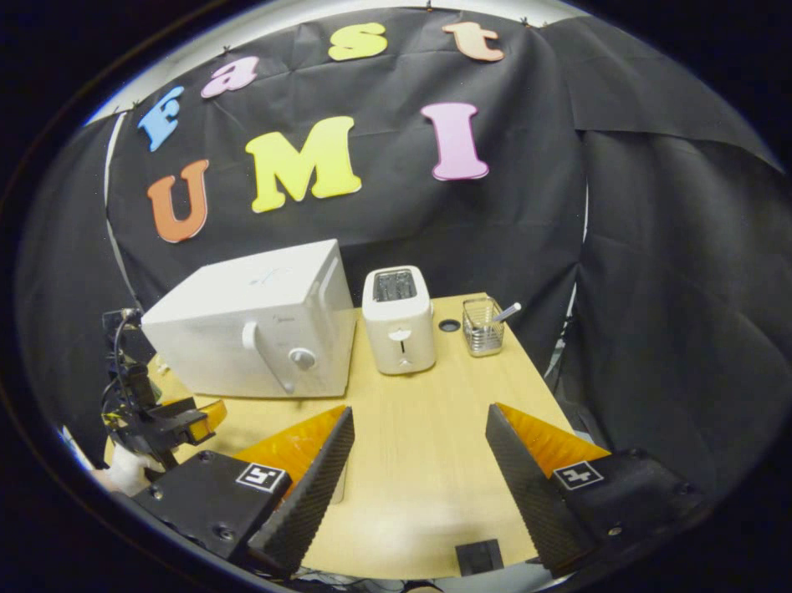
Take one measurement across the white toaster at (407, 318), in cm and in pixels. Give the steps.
Actual size ≈ 12.1 cm
Endpoints: (366, 326), (432, 314)
Apparent size = √((432 − 366)² + (326 − 314)²) = 67 px
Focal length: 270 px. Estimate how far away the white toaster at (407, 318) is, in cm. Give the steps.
Depth = focal length × actual size ÷ apparent size = 270 × 12.1 ÷ 67 = 48.8 cm
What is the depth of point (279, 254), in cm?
54.0
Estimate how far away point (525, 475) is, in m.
0.076
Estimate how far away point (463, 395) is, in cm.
46.6
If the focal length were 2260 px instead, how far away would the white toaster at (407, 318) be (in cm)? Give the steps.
Depth = focal length × actual size ÷ apparent size = 2260 × 12.1 ÷ 67 = 408.1 cm
